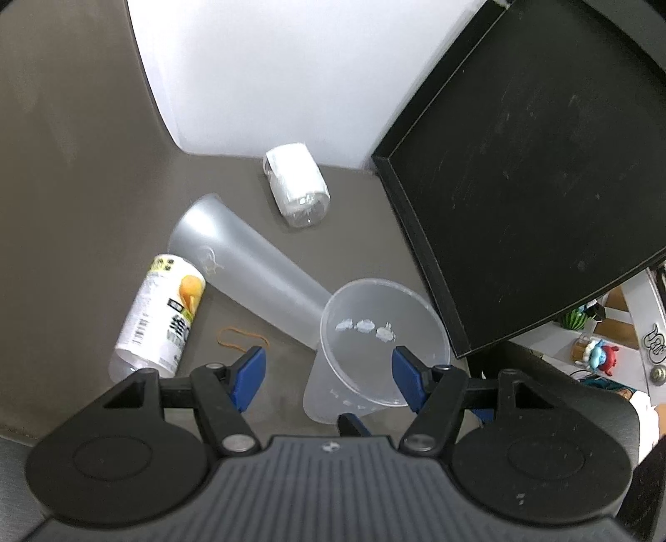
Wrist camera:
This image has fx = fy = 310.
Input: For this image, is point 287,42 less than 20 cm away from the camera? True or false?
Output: false
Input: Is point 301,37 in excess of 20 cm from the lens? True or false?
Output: true
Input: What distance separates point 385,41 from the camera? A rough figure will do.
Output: roughly 31 cm
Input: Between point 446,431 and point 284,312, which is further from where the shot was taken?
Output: point 284,312
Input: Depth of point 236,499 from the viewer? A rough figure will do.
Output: roughly 4 cm
